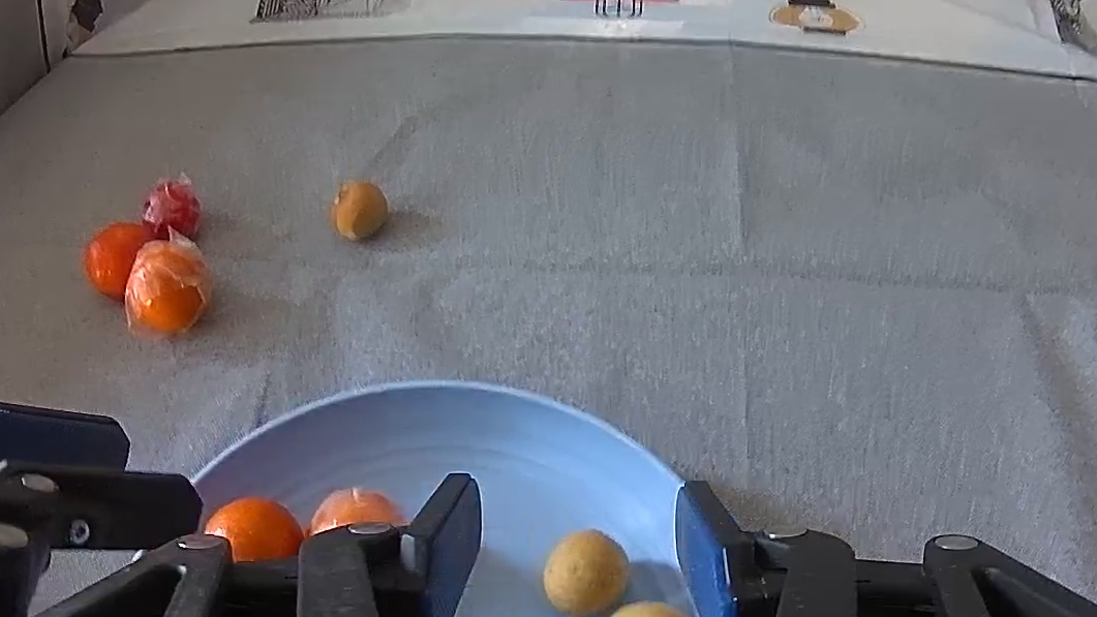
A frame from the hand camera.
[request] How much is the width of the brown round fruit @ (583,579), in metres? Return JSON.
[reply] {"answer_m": 0.026}
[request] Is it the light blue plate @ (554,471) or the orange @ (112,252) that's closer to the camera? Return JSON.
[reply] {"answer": "light blue plate"}
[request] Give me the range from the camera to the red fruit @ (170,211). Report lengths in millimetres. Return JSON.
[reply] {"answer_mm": 346}
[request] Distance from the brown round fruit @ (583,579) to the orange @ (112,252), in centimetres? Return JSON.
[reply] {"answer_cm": 26.8}
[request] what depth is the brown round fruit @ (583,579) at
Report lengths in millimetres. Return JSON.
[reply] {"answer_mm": 223}
